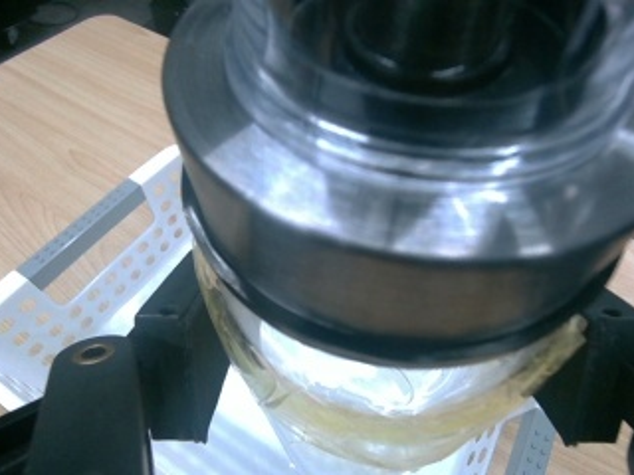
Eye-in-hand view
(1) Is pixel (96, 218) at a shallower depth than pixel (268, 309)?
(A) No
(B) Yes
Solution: (A) No
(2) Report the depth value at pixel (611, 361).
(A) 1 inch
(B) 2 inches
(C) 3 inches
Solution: (C) 3 inches
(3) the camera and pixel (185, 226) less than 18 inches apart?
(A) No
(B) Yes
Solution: (B) Yes
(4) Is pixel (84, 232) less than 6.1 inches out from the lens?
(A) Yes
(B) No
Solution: (B) No
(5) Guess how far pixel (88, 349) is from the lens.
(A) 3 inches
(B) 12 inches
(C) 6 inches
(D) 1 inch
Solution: (A) 3 inches
